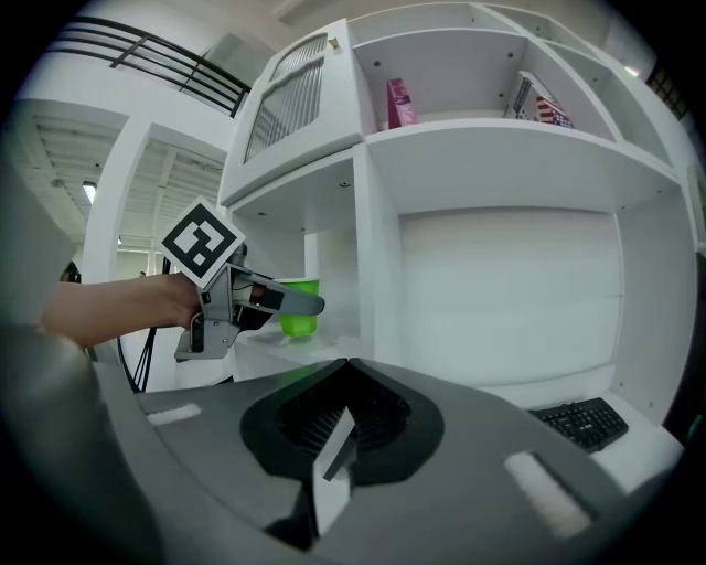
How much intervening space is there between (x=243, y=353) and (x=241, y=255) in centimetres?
20.6

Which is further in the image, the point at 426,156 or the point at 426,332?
the point at 426,332

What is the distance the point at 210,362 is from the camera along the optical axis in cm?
51.3

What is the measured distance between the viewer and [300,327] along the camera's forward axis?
0.710 ft

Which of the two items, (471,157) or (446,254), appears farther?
(446,254)

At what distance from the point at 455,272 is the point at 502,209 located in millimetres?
190

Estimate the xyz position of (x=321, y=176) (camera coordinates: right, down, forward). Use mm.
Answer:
(-42, -137, 197)

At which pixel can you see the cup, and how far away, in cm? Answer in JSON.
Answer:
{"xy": [298, 327], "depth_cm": 21.5}

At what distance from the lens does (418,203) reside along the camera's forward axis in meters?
0.32

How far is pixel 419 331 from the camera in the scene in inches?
14.99

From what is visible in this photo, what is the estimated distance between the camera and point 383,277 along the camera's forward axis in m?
0.19

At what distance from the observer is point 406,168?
20.1 cm

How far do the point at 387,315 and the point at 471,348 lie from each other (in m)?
0.29

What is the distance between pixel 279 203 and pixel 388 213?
18.6 centimetres

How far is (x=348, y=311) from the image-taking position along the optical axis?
47.7 centimetres

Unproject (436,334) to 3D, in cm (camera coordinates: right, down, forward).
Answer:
(19.8, 13.0, 36.3)

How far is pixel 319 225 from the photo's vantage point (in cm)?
39.1

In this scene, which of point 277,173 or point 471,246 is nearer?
point 277,173
